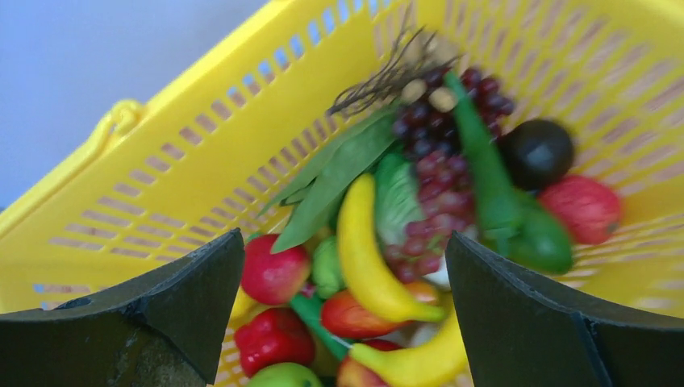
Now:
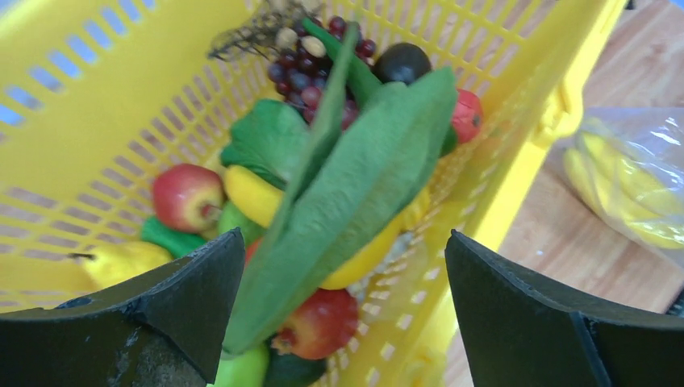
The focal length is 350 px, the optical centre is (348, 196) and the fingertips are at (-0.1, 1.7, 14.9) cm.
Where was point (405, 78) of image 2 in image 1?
[540, 160]
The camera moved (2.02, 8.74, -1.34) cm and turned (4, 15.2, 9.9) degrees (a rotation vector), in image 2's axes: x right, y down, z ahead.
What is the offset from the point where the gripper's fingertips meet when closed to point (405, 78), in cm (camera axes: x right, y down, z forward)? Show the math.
In image 1: (540, 160)
Lens distortion: small
With the camera's turn undone = (540, 160) rotated by (-4, -15.2, -9.9) degrees = (426, 165)
Shift in y = 165 − 78 = 87 px
Pixels from centre = 165 − 196 = -31 px
Depth = (focal length × move down − pixels from centre × move ahead) ÷ shift = (350 × 8.74 − (-31) × (-1.34)) ÷ 87 = (3059 − 41.54) ÷ 87 = 3017.46 ÷ 87 = 34.7 cm
Right of the camera = (x − centre x) × depth ÷ focal length = (405 − 348) × 34.7 ÷ 350 = 5.7 cm
Down from the camera = (y − centre y) × depth ÷ focal length = (78 − 196) × 34.7 ÷ 350 = -11.7 cm
Offset = (right, down, depth) − fingertips = (5.7, -11.7, 34.7) − (-0.1, 1.7, 14.9) = (5.8, -13.4, 19.8) cm
Is that point where the fingertips would close? no
